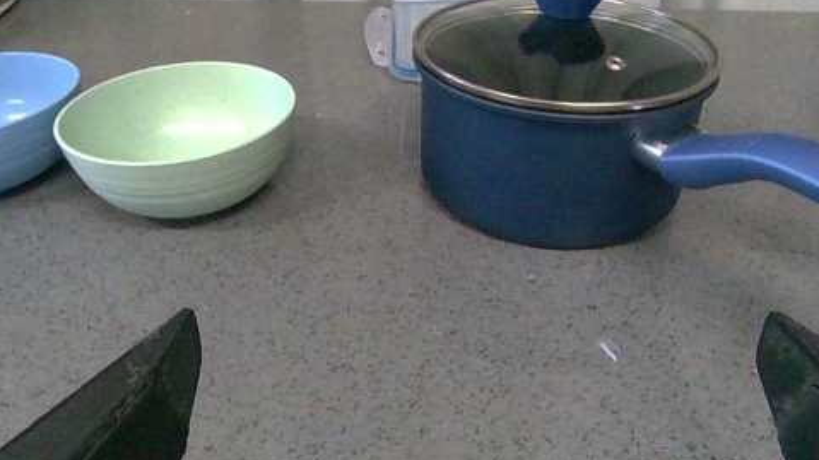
Query: For a two-finger grasp, how wide is the green bowl at pixel (178,141)?
Result: 11.4 centimetres
